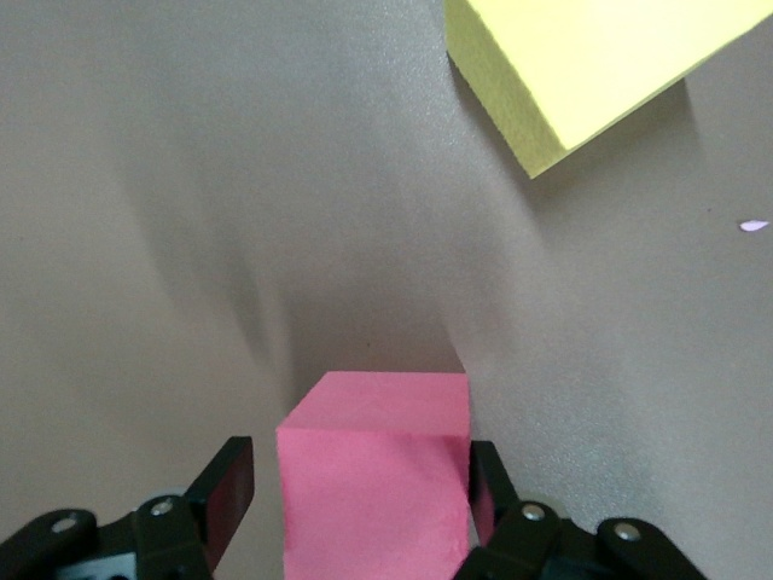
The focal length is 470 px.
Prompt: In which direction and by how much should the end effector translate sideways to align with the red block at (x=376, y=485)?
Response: right by 0.006 m

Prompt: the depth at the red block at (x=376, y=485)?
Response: 0.139 m

